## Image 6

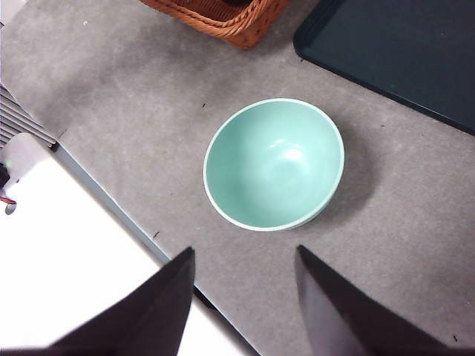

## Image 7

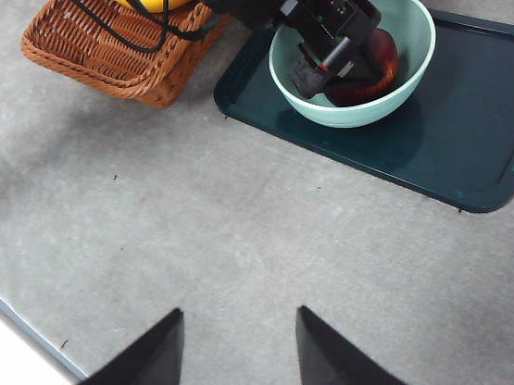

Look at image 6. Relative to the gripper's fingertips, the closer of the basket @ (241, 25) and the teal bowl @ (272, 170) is the teal bowl.
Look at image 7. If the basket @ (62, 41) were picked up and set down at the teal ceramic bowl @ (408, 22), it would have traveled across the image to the right.
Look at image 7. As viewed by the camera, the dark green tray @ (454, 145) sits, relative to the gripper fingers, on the right.
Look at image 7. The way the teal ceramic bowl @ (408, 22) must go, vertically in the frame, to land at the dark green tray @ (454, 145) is down.
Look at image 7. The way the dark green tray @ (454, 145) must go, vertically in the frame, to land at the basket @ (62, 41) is up.
